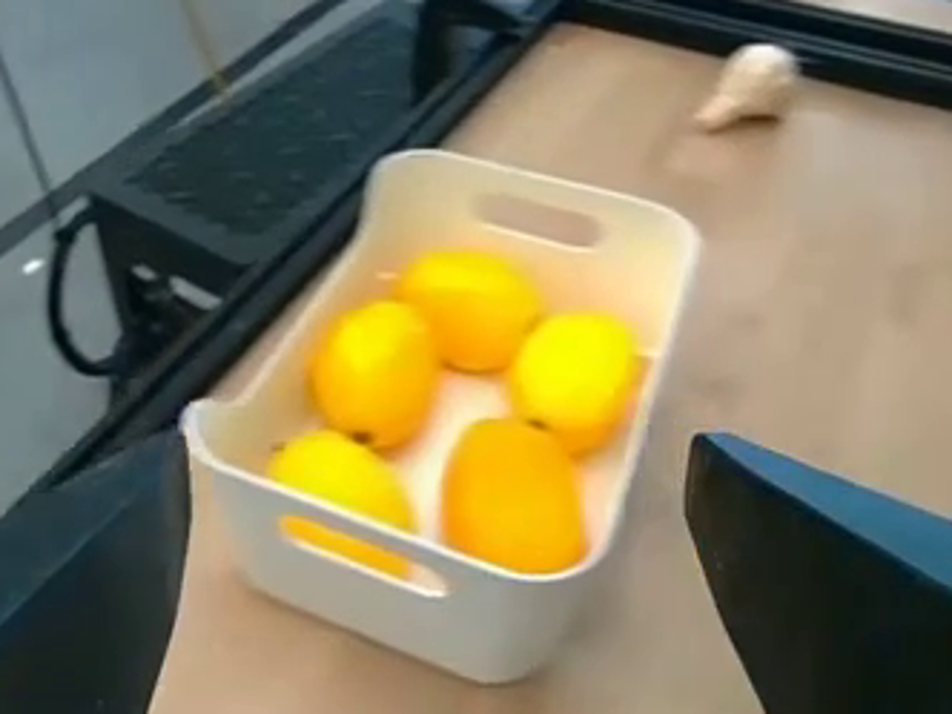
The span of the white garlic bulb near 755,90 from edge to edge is 4.2 centimetres.
